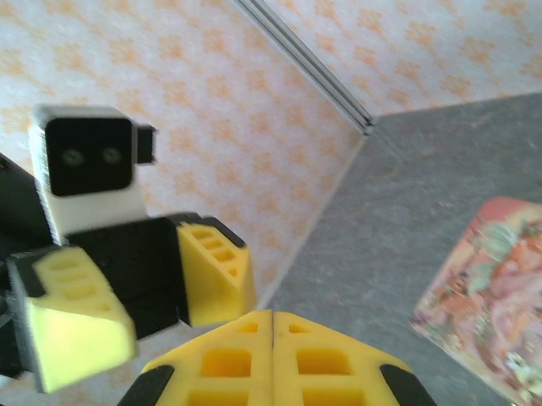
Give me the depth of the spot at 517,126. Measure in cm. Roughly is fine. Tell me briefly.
I'd say 51 cm.
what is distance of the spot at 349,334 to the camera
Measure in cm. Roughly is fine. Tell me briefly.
It's about 53 cm away.
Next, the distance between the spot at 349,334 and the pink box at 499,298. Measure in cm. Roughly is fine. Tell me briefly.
Around 26 cm.
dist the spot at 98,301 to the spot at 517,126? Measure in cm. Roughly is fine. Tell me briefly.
Close to 60 cm.
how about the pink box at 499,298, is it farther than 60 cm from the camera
nope
